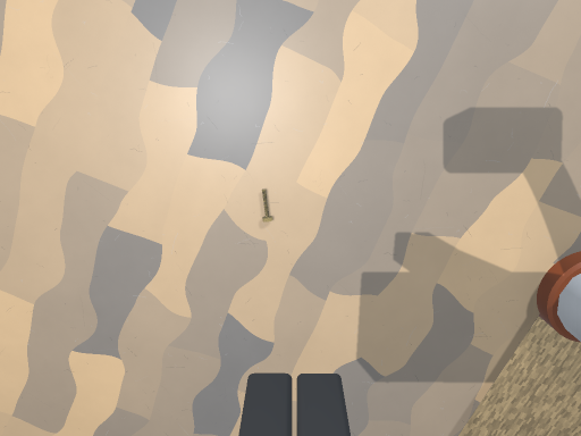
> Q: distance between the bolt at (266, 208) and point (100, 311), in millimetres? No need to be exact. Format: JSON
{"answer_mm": 207}
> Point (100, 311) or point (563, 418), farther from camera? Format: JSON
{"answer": "point (563, 418)"}
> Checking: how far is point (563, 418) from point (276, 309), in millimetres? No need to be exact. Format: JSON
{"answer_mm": 1568}
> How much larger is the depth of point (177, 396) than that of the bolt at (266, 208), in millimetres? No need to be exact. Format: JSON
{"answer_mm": 67}
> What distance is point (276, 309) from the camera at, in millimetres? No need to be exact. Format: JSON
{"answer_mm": 393}
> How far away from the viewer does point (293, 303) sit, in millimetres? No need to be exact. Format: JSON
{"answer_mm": 390}
